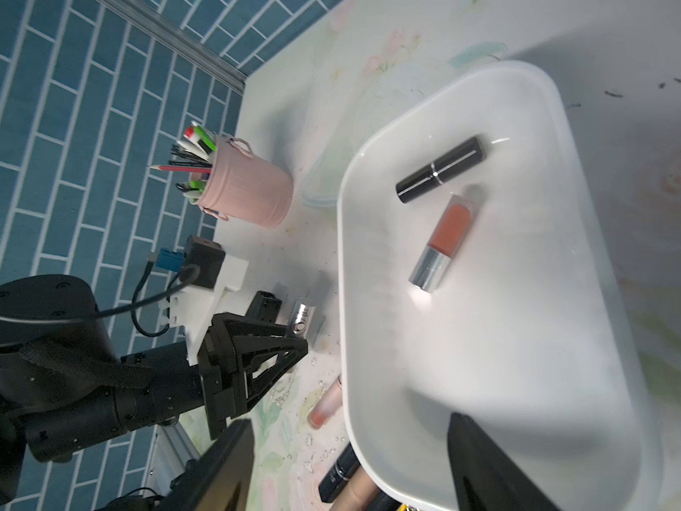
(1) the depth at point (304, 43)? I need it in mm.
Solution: Maybe 510 millimetres.
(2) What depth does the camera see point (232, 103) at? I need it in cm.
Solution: The depth is 73.1 centimetres.
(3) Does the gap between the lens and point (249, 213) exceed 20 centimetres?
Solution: yes
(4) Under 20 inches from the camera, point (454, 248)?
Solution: yes
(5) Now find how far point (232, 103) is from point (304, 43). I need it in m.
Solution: Just about 0.303 metres.
